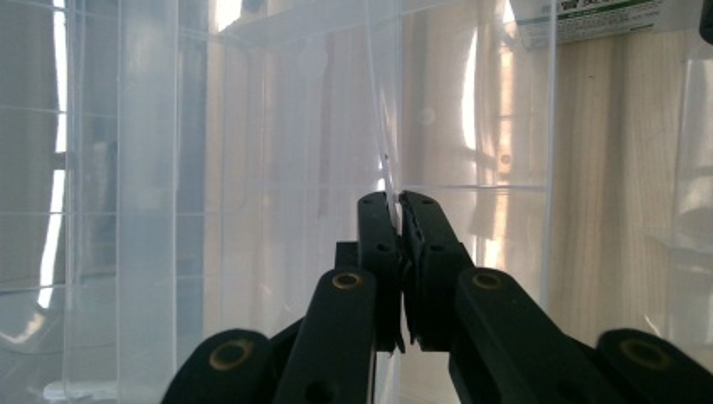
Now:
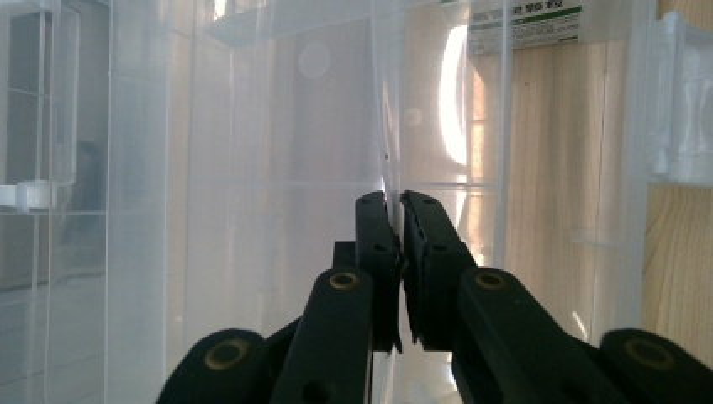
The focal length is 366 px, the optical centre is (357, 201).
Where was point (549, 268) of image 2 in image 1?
[617, 270]
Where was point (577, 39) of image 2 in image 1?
[652, 27]
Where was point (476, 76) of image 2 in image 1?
[531, 70]
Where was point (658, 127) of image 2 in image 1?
out of view
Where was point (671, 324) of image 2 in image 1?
out of view
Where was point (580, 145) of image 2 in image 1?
[654, 141]
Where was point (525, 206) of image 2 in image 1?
[590, 205]
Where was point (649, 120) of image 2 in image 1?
out of view
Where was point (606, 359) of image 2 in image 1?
on the gripper
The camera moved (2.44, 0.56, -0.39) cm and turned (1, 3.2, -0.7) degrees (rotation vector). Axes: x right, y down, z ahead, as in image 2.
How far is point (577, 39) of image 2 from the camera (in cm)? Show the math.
Same point in image 1: (652, 27)
Lens distortion: small
Without the rotation = (652, 27) rotated by (-1, -3.2, 0.7) degrees = (620, 45)
Shift in x = 620 − 577 = 43 px
Pixels from centre = 620 − 357 = 263 px
Depth = (focal length × move right − pixels from centre × move ahead) ÷ shift = (366 × 2.44 − 263 × (-0.39)) ÷ 43 = (893.04 − (-102.57)) ÷ 43 = 995.61 ÷ 43 = 23.2 cm
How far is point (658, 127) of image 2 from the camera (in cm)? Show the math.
Same point in image 1: out of view, so can't triangulate
Depth ≈ 14.0 cm
